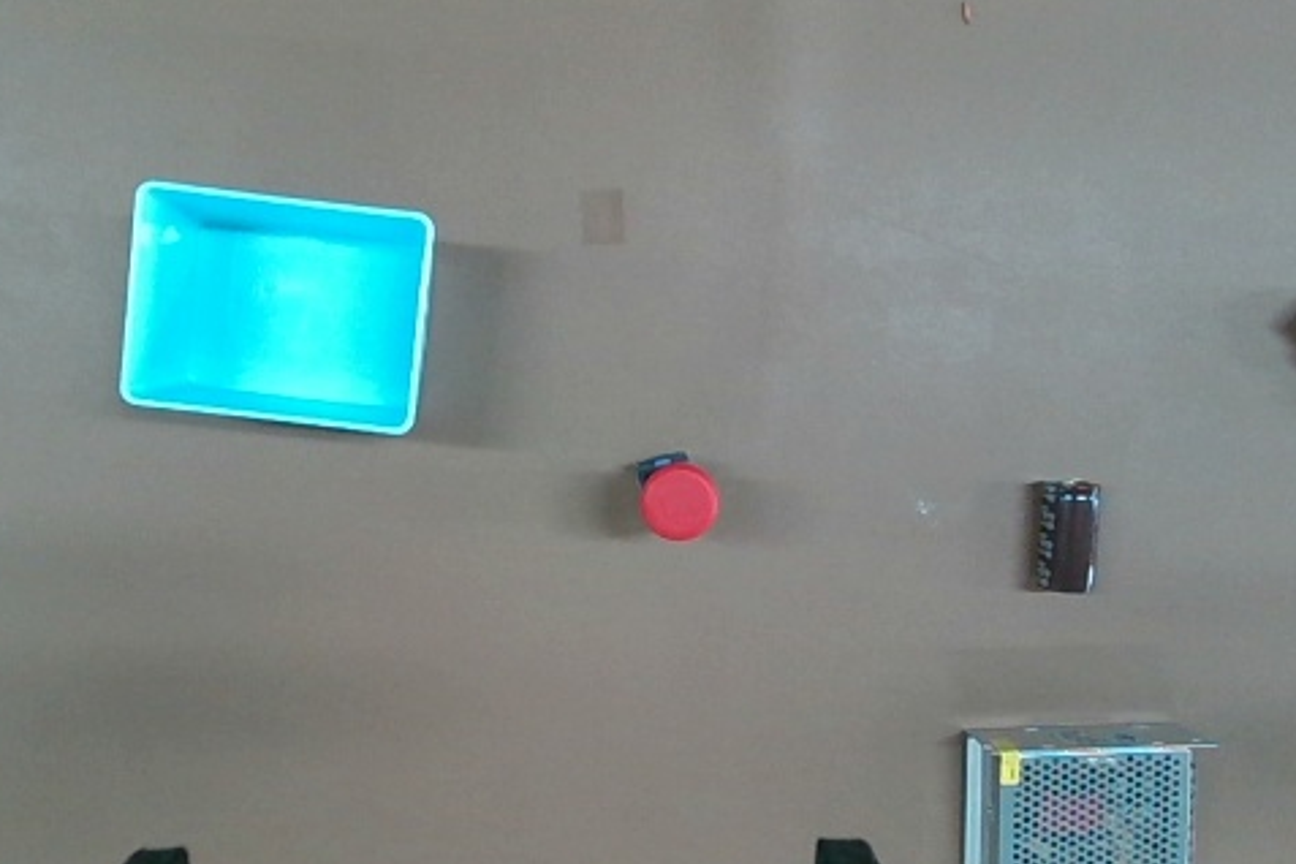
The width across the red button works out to 4 cm.
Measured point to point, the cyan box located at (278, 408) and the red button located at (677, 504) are 21 cm apart.
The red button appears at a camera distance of 52 cm.
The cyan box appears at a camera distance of 55 cm.
